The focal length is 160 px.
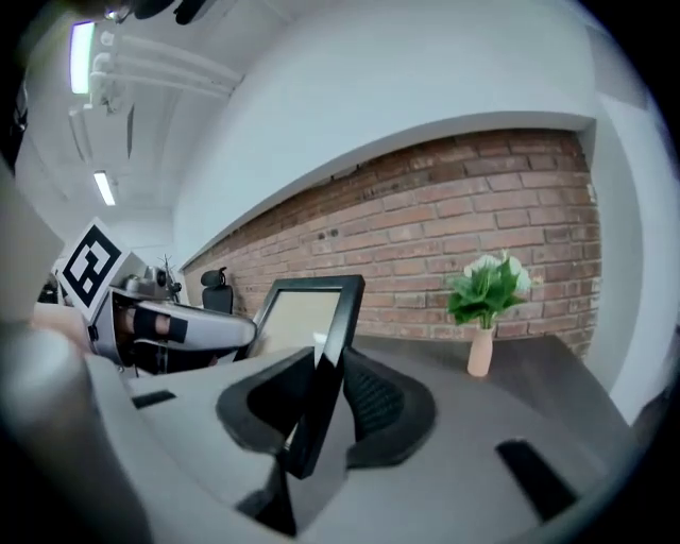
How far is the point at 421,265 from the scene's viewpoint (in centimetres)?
51.7

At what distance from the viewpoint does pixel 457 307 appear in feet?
0.906

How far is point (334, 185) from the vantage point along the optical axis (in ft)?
2.146

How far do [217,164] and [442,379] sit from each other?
190.0cm

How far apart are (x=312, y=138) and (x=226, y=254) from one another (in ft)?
4.227

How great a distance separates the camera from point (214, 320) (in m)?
0.111

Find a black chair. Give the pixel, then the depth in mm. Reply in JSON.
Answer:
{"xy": [216, 288], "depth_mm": 1253}

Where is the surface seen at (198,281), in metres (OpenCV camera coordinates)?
(-2.214, 0.136, 2.236)

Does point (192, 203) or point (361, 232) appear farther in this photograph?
point (192, 203)

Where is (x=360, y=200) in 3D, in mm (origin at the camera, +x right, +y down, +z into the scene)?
(116, -288, 603)

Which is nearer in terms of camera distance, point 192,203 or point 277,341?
point 277,341

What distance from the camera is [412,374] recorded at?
376mm

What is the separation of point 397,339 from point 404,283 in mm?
221

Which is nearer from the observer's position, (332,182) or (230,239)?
(332,182)

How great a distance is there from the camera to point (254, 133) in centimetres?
72.4

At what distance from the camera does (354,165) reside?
1.760 feet

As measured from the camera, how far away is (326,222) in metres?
0.707

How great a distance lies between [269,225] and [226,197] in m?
0.447
